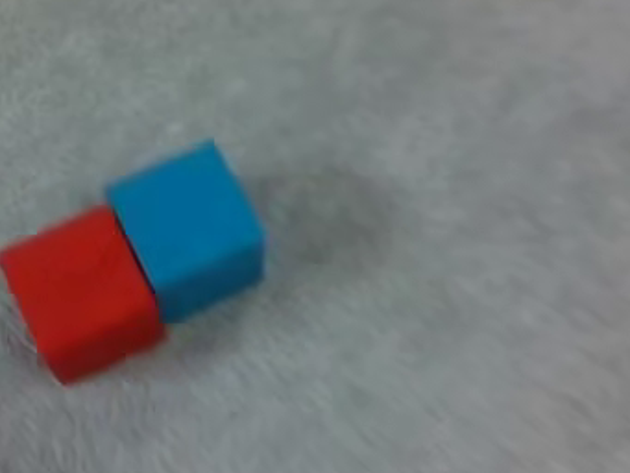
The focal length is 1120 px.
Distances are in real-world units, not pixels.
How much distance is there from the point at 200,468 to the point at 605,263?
15.7 cm

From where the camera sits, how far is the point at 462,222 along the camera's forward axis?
1.322 ft

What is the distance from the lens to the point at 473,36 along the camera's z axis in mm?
427

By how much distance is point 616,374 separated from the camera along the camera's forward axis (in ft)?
1.27

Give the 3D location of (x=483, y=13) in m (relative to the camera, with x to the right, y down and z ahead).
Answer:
(0.062, -0.083, 0.430)

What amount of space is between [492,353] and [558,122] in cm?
9.1

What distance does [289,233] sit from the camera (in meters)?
0.40

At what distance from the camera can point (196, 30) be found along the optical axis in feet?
1.38

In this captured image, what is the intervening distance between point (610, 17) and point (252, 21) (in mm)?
133

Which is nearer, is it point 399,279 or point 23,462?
point 23,462

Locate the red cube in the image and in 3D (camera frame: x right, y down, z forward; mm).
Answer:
[84,292], at (-72, 17, 345)

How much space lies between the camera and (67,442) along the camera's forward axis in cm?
36.9

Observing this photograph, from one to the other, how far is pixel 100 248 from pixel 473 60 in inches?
6.33

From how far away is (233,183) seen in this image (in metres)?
0.36

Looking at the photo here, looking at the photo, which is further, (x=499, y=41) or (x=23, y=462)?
(x=499, y=41)

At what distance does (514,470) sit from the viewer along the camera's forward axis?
375 millimetres

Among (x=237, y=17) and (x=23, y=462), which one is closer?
(x=23, y=462)

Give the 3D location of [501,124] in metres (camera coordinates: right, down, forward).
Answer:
(0.067, -0.040, 0.416)
